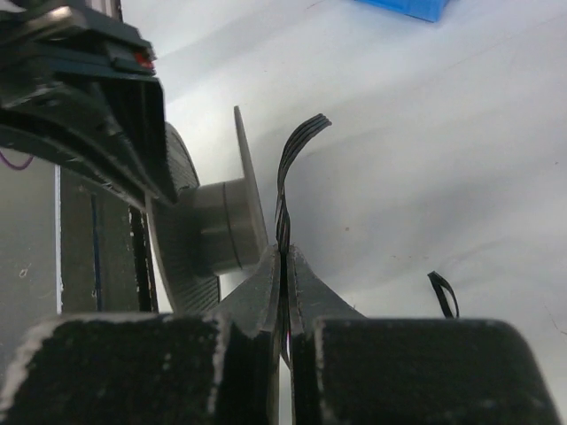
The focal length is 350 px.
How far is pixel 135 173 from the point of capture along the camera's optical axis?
0.655 feet

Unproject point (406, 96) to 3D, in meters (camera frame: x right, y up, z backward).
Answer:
(0.141, 0.142, -0.411)

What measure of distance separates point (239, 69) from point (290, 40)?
82 mm

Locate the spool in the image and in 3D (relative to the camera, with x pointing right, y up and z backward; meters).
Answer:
[213,226], at (-0.057, -0.008, -0.264)

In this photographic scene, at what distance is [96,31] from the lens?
0.150m

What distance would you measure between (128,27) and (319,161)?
0.269m

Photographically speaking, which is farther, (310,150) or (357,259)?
(310,150)

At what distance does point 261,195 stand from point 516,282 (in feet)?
0.925

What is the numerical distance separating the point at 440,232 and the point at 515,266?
0.239 feet

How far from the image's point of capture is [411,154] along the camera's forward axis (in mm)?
388

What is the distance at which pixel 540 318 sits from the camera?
309mm

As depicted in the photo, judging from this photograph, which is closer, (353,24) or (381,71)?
(381,71)

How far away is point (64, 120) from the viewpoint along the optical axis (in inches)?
6.19

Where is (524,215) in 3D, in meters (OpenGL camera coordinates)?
(0.232, 0.000, -0.337)

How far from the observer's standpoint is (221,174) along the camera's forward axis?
45.3 cm

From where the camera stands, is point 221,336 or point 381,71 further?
point 381,71

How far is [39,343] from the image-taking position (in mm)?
33

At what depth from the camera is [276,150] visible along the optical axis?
0.440 meters

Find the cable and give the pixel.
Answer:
(284, 163)
